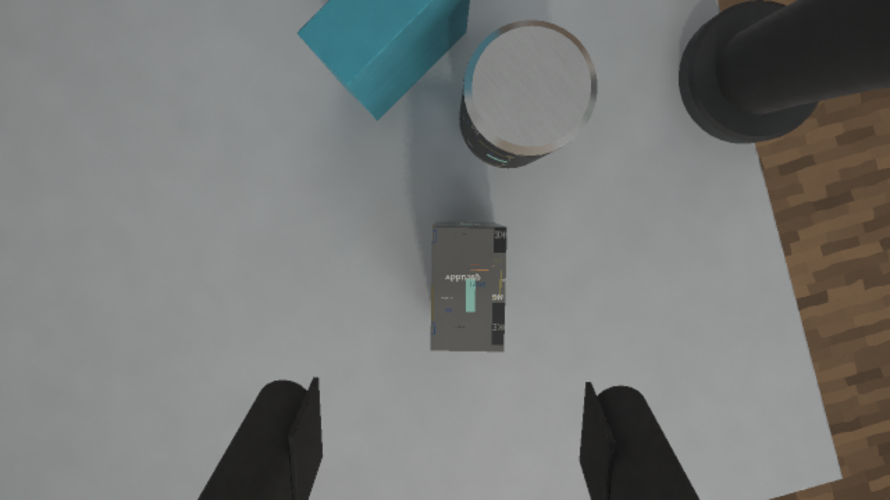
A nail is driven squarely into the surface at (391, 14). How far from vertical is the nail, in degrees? 0
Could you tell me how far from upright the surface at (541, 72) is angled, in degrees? 90
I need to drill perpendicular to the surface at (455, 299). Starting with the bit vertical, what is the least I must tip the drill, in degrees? 0
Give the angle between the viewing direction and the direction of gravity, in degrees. 4
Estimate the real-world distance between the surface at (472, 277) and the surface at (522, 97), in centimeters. 9.7
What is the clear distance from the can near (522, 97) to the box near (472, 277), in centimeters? 3.7
